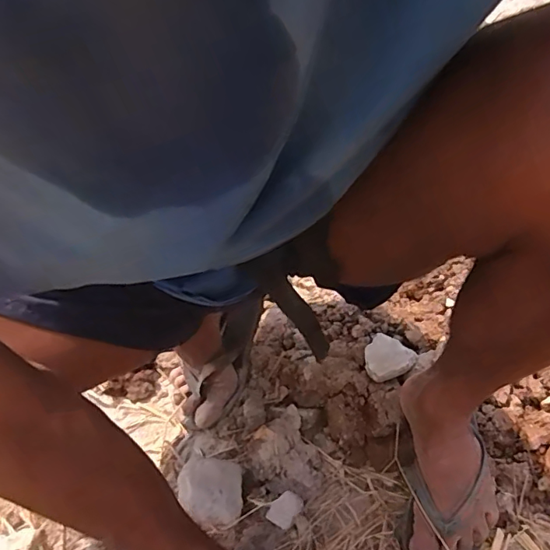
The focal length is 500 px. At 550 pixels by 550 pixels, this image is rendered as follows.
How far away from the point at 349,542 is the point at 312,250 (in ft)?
1.050

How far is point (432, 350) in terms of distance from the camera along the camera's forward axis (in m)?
0.649

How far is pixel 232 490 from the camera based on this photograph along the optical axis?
583mm

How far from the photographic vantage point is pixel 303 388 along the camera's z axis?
66.3 centimetres

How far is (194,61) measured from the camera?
20.8cm

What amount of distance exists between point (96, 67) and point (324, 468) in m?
0.539

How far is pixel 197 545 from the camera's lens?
45.8 cm

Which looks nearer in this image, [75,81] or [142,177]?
[75,81]

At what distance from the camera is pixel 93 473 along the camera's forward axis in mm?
386

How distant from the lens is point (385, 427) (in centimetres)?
57.2

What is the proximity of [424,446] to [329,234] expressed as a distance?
27.2cm

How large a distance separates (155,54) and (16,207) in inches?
3.64

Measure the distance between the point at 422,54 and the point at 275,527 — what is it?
0.543 m

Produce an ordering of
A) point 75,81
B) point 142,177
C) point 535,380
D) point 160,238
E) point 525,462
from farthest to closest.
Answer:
point 535,380, point 525,462, point 160,238, point 142,177, point 75,81

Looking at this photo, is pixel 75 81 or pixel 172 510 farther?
pixel 172 510

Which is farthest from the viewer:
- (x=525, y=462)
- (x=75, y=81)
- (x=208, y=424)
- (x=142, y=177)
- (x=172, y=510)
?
(x=208, y=424)

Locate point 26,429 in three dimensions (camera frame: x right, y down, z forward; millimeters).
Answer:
(-157, 104, 347)

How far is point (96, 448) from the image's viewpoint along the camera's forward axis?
39.4cm

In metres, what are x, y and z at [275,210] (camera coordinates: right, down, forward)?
(0.004, -0.037, 0.329)

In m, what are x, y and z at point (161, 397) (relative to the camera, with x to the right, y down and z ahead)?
(-0.159, 0.185, 0.754)

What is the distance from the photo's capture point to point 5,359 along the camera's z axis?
34.6 centimetres

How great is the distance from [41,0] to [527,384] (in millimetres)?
626

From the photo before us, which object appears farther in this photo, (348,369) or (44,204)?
(348,369)
